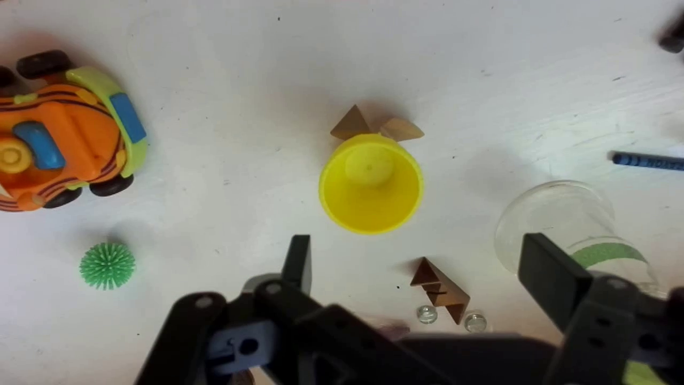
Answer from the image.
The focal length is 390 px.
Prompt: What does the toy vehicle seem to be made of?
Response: Colored plastic

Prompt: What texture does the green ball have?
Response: It is covered in short, thin spikes.

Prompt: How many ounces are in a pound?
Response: There are 16 ounces in a pound.

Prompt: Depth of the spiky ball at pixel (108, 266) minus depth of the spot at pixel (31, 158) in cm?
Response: 6.2 cm.

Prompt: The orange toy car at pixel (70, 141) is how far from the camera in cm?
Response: 22.9 cm.

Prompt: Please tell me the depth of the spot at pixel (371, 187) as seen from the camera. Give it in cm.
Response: 25.3 cm.

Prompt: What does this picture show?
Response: A gripper is over a white surface with a toy car, a yellow cup, a green spiky ball, a clear cup, a blue crayon and some small brown pieces.

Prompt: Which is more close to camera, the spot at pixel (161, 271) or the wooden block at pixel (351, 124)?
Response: The wooden block at pixel (351, 124).

